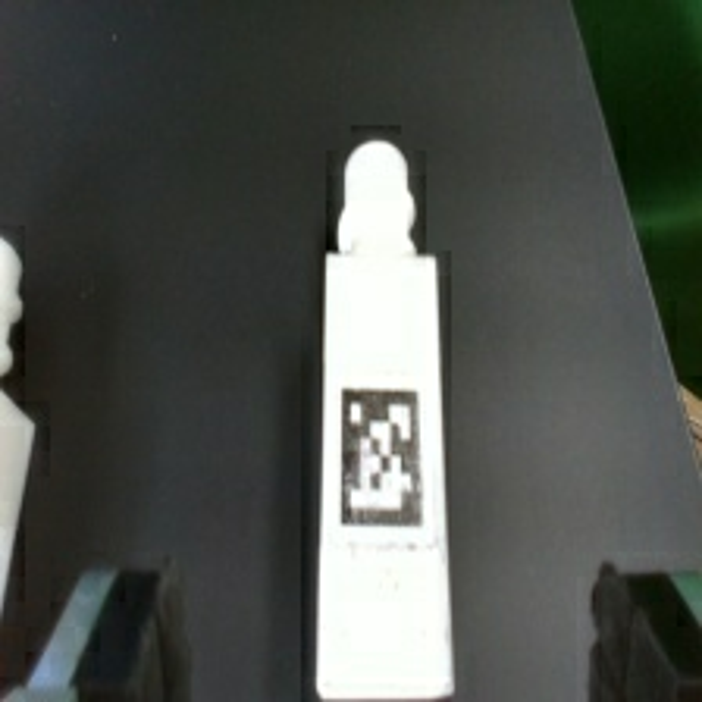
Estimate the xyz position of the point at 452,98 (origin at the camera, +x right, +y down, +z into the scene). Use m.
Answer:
(0.037, -0.053, 0.188)

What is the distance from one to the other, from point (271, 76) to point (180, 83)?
0.110 ft

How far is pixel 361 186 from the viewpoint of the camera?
0.155 metres

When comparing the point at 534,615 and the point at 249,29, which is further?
the point at 249,29

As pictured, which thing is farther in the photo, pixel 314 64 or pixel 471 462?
pixel 314 64

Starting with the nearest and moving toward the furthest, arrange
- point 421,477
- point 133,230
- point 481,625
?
1. point 421,477
2. point 481,625
3. point 133,230

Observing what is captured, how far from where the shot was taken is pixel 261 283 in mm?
167

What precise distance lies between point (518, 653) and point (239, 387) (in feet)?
0.313

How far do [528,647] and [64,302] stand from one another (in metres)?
0.157

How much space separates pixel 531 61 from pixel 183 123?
13.3cm

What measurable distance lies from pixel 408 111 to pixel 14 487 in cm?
14.5

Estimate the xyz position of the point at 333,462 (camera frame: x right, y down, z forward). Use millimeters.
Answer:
(-6, 16, 123)

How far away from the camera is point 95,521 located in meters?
0.146

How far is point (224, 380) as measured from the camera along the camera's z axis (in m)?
0.159

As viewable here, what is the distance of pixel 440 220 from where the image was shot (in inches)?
6.91

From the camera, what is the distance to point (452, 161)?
18.1 centimetres

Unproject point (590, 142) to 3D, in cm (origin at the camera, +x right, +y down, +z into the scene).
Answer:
(8.7, -4.3, 18.5)

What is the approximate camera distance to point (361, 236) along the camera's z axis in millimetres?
150

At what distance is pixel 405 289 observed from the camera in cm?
13.6

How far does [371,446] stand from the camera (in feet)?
0.409

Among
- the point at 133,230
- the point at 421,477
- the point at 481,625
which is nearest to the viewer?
the point at 421,477

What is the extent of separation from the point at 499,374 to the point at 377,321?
5.1cm

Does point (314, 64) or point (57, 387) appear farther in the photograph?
point (314, 64)
